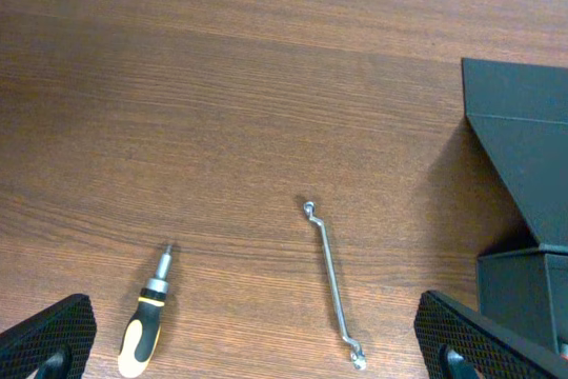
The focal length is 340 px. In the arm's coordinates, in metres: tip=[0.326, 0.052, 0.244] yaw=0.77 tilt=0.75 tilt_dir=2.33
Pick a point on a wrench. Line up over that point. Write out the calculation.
Wrench: at (332, 284)
Going straight down, the gripper lands at: (253, 299)
Offset right in the picture ≈ 0.078 m
Offset up in the picture ≈ 0.015 m
Picture right, in the arm's axes = (cos(yaw), sin(yaw)) = (cos(0.77), sin(0.77)) = (0.718, 0.696)
Picture up, in the arm's axes = (-sin(yaw), cos(yaw)) = (-0.696, 0.718)
Move = offset right × picture right + offset up × picture up = 0.078 × (0.718, 0.696) + 0.015 × (-0.696, 0.718) = (0.046, 0.065) m
Target = tip + move = (0.326, 0.052) + (0.046, 0.065) = (0.372, 0.117) m
Length of the move = √(0.046² + 0.065²) = 0.080 m
Lined up before the move (within 0.02 m)? 0.080 ≥ 0.02, so no
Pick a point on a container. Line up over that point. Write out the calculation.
Container: at (534, 180)
Going straight down, the gripper lands at: (253, 299)
Offset right in the picture ≈ 0.272 m
Offset up in the picture ≈ 0.112 m
Picture right, in the arm's axes = (cos(yaw), sin(yaw)) = (cos(0.77), sin(0.77)) = (0.718, 0.696)
Picture up, in the arm's axes = (-sin(yaw), cos(yaw)) = (-0.696, 0.718)
Move = offset right × picture right + offset up × picture up = 0.272 × (0.718, 0.696) + 0.112 × (-0.696, 0.718) = (0.117, 0.270) m
Target = tip + move = (0.326, 0.052) + (0.117, 0.270) = (0.443, 0.322) m
Length of the move = √(0.117² + 0.270²) = 0.294 m
Lined up before the move (within 0.02 m)? 0.294 ≥ 0.02, so no
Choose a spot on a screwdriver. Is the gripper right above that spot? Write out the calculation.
Screwdriver: at (147, 322)
Going straight down, the gripper lands at: (253, 299)
Offset right in the picture ≈ -0.094 m
Offset up in the picture ≈ -0.021 m
Picture right, in the arm's axes = (cos(yaw), sin(yaw)) = (cos(0.77), sin(0.77)) = (0.718, 0.696)
Picture up, in the arm's axes = (-sin(yaw), cos(yaw)) = (-0.696, 0.718)
Move = offset right × picture right + offset up × picture up = -0.094 × (0.718, 0.696) + (-0.021) × (-0.696, 0.718) = (-0.053, -0.081) m
Target = tip + move = (0.326, 0.052) + (-0.053, -0.081) = (0.273, -0.029) m
Length of the move = √((-0.053)² + (-0.081)²) = 0.097 m
Lined up (within 0.02 m)? 0.097 ≥ 0.02, so no
